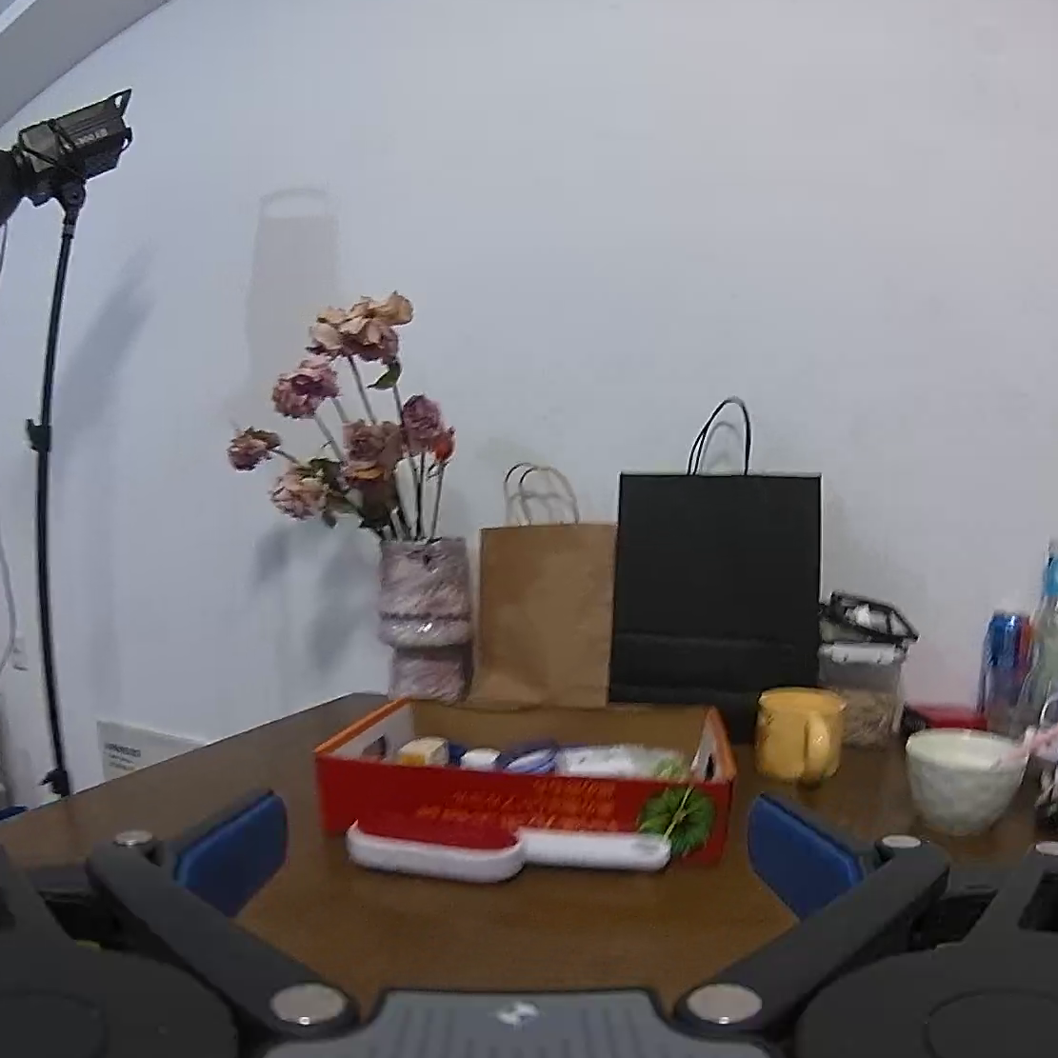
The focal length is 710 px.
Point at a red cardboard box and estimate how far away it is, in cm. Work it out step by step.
Location: (356, 773)
Opposite edges: (315, 755), (733, 787)
Span in pixels = sqrt((733 - 315)**2 + (787 - 755)**2) = 419 px
Actual span ~ 32.2 cm
Distance = focal length * actual span / span in pixels = 710 * 32.2 / 419 = 54.6 cm
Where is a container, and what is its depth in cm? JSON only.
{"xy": [859, 670], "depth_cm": 77.3}
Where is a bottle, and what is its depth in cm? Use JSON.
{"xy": [1054, 627], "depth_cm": 71.6}
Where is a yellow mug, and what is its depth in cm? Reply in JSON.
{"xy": [795, 722], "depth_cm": 67.5}
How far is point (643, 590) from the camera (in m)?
0.85
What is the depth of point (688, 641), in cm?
83.8
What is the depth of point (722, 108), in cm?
82.5
